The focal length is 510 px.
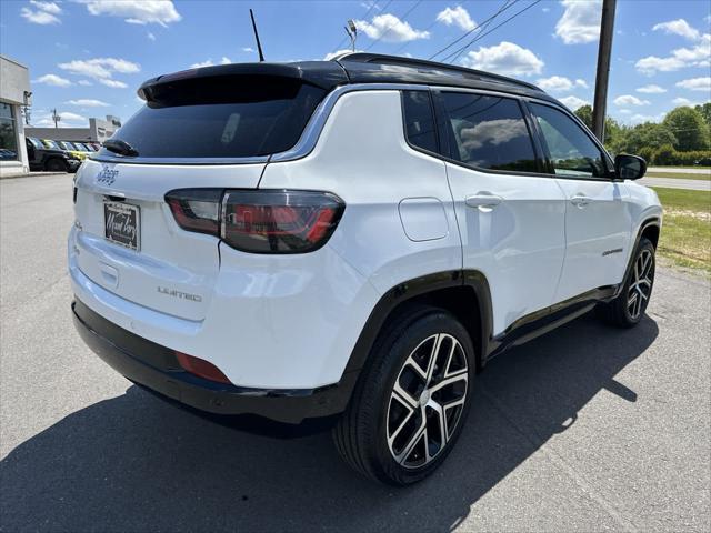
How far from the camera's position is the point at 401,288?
2.14 m

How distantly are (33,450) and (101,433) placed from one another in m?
0.32

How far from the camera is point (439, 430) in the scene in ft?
8.61

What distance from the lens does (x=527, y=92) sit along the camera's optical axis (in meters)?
3.34

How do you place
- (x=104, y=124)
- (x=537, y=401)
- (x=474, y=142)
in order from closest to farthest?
(x=474, y=142), (x=537, y=401), (x=104, y=124)

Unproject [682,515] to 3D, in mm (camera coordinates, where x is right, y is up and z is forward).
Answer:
(1514, -1154, 2373)

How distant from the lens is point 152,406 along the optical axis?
317cm

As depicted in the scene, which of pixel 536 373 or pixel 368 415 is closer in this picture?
pixel 368 415

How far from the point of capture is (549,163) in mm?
3305

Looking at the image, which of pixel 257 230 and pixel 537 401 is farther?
pixel 537 401

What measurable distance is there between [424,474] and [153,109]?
2.30 meters

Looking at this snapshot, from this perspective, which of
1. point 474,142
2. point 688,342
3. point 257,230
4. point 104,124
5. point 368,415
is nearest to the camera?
point 257,230

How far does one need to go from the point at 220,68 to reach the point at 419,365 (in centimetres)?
163

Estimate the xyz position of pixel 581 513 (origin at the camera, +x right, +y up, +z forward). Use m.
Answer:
(1.04, -1.14, 2.36)

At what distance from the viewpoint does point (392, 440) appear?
92.6 inches

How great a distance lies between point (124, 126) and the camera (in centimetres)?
271

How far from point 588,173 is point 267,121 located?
8.61 feet

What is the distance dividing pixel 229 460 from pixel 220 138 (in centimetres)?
164

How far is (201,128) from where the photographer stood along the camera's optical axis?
7.35ft

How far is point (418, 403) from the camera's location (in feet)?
8.03

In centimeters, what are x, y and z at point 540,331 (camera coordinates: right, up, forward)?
(118, -41, 326)

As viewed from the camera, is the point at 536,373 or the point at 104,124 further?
the point at 104,124

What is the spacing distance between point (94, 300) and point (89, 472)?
88cm
